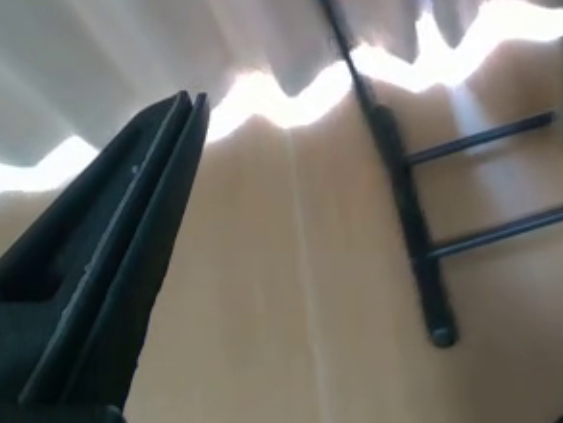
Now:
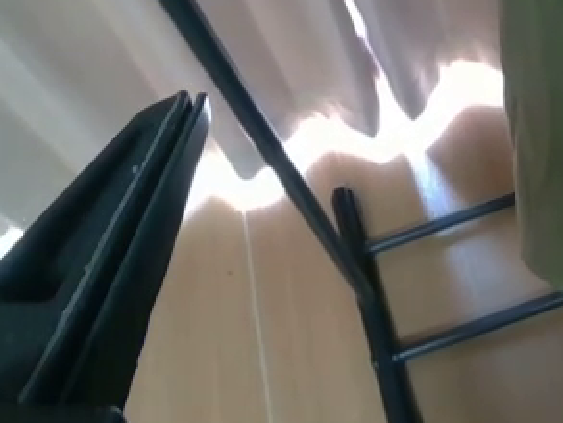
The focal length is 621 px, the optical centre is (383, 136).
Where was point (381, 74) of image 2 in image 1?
[426, 3]
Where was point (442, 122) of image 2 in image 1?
[481, 52]
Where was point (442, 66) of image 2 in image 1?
[483, 2]
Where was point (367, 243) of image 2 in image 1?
[405, 155]
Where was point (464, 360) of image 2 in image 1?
[494, 259]
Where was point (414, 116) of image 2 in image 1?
[453, 45]
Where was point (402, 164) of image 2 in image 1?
[439, 88]
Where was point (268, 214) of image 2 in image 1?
[310, 130]
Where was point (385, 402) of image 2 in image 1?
[420, 293]
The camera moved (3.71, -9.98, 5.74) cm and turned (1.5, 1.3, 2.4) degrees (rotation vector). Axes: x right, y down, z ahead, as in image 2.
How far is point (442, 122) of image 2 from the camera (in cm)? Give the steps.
Match in image 1: (481, 52)
Lens distortion: small
With the camera's turn undone = (481, 52) rotated by (-1.5, -1.3, -2.4) degrees = (463, 65)
Shift in y = 65 - 122 = -57 px
Pixels from centre = 65 - 136 = -71 px
Depth = (focal length · move down - pixels from centre · move ahead) / shift = (621 · (-9.98) - (-71) · 5.74) / (-57) = (-6197.58 - (-407.54)) / (-57) = -5790.04 / (-57) = 101.6 cm
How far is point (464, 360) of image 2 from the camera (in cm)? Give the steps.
Match in image 1: (494, 259)
Lens distortion: small
With the camera's turn undone = (494, 259) rotated by (-1.5, -1.3, -2.4) degrees = (485, 271)
Shift in y = 271 - 360 = -89 px
Pixels from centre = 271 - 136 = 135 px
Depth = (focal length · move down - pixels from centre · move ahead) / shift = (621 · (-9.98) - 135 · 5.74) / (-89) = (-6197.58 - 774.9) / (-89) = -6972.48 / (-89) = 78.3 cm
